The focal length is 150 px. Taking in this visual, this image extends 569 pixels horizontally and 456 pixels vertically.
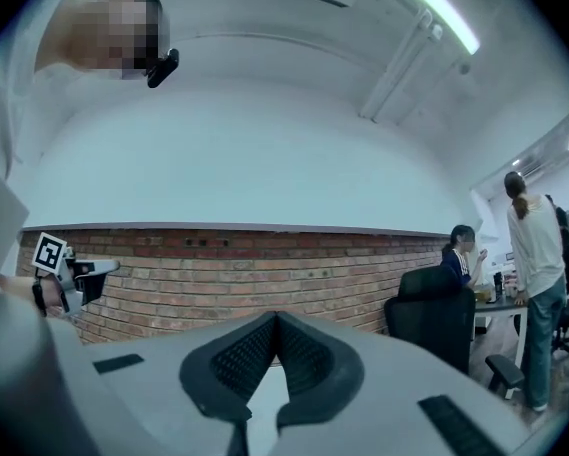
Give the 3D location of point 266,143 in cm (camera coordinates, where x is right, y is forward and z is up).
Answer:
(-10.7, 85.1, 51.6)

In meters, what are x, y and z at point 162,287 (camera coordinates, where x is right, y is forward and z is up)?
(-0.579, 0.568, -0.281)

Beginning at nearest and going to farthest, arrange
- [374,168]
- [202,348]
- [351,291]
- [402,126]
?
[202,348] < [351,291] < [374,168] < [402,126]

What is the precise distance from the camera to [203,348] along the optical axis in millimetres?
53

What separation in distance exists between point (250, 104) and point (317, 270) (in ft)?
4.272

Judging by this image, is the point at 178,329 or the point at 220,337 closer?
the point at 220,337

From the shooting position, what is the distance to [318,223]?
0.719 metres

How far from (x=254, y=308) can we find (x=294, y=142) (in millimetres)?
986

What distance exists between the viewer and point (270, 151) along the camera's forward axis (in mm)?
831

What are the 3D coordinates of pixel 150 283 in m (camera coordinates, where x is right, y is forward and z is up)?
(-0.648, 0.557, -0.267)

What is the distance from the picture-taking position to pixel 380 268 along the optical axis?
0.861 metres

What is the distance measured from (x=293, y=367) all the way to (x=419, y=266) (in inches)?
54.56

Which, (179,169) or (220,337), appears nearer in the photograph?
(220,337)

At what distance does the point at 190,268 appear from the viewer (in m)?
0.635

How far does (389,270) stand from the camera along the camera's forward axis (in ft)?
2.858

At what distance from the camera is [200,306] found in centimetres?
58.6

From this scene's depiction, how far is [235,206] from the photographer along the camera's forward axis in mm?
660

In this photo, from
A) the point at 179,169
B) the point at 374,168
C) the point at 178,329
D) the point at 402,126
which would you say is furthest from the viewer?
the point at 402,126

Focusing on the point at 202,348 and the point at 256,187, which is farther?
the point at 256,187

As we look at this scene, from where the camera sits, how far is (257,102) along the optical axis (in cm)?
102.2

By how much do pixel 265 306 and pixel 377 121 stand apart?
2.119 meters

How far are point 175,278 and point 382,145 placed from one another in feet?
6.107

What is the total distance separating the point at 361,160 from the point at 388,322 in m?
1.073
